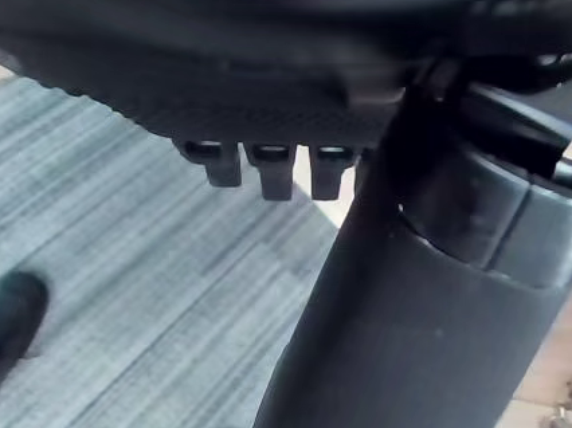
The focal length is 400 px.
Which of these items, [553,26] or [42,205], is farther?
[42,205]

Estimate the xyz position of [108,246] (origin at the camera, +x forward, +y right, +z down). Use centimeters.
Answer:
(57.2, -23.7, 4.6)

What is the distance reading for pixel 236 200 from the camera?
2.113 ft

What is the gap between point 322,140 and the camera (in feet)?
0.289

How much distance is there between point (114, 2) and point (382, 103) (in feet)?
0.120

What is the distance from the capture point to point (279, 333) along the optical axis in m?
0.612

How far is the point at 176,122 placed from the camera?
3.20 inches

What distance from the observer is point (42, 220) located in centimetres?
55.8

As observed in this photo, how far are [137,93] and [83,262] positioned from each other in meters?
0.553

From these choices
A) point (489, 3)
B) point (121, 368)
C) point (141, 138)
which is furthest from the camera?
point (141, 138)

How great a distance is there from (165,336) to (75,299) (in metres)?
0.119

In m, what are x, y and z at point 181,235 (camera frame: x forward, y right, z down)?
(0.605, -0.150, 0.033)

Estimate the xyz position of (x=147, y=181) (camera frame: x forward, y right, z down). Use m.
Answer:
(0.610, -0.196, -0.043)

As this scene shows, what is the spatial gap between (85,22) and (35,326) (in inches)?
22.29

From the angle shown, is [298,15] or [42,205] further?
[42,205]

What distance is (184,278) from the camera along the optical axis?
589 millimetres

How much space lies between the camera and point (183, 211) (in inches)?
24.20

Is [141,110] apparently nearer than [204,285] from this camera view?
Yes

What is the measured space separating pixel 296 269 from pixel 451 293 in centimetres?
60.7

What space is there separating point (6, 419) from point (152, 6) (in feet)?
1.983

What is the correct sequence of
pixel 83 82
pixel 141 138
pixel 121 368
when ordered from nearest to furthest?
pixel 83 82, pixel 121 368, pixel 141 138

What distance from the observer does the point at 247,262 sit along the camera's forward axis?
62.4cm

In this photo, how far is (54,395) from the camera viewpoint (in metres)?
0.509
